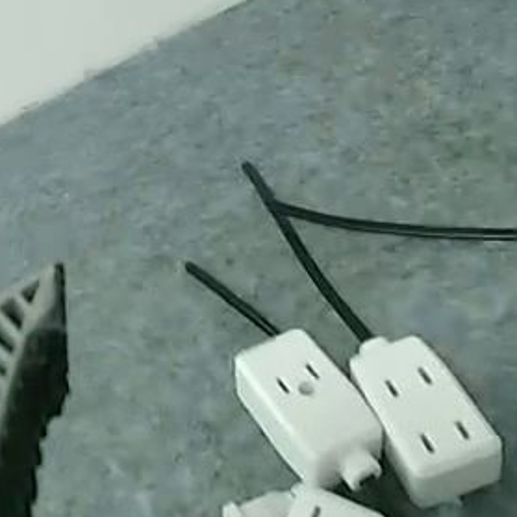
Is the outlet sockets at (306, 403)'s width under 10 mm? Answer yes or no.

no

